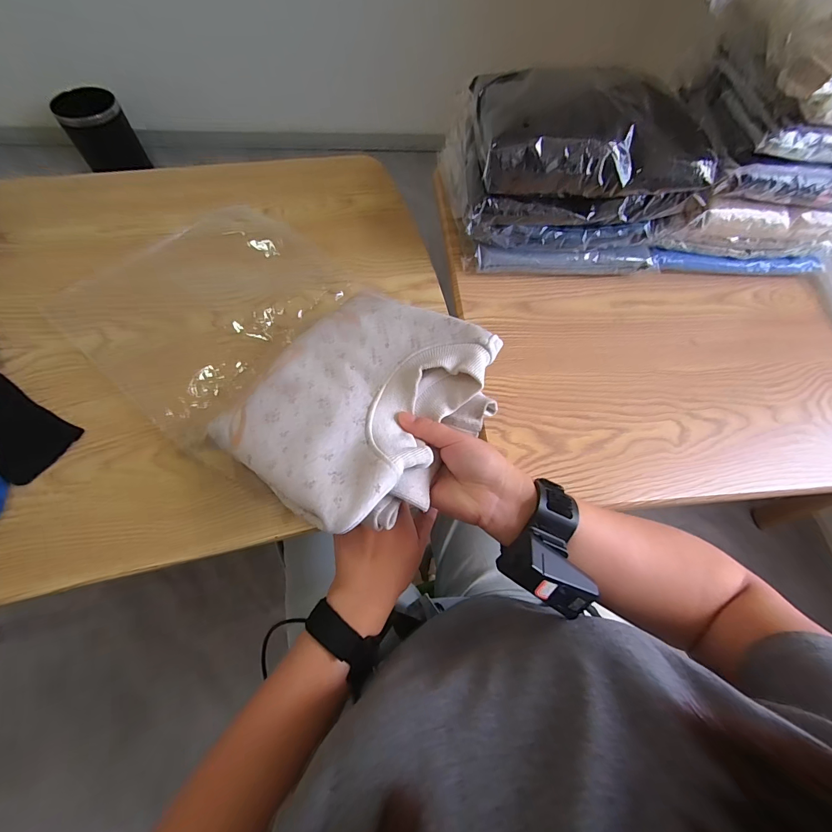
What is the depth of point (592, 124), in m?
0.408
